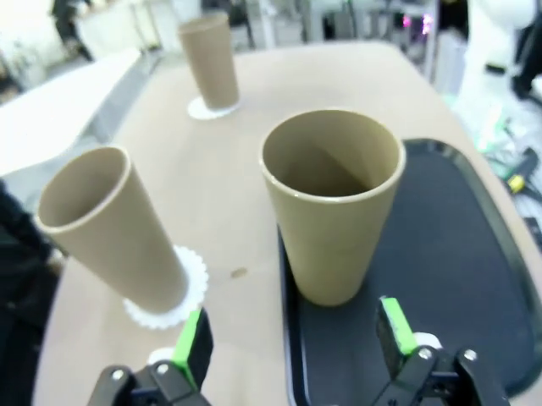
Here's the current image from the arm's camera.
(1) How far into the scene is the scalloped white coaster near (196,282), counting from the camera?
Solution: 12.2 in
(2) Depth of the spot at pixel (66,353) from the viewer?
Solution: 10.4 in
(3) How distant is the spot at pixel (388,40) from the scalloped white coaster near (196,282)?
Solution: 93.6 in
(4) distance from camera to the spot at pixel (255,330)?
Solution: 10.7 in
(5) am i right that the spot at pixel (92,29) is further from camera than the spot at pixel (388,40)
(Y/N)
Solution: Y
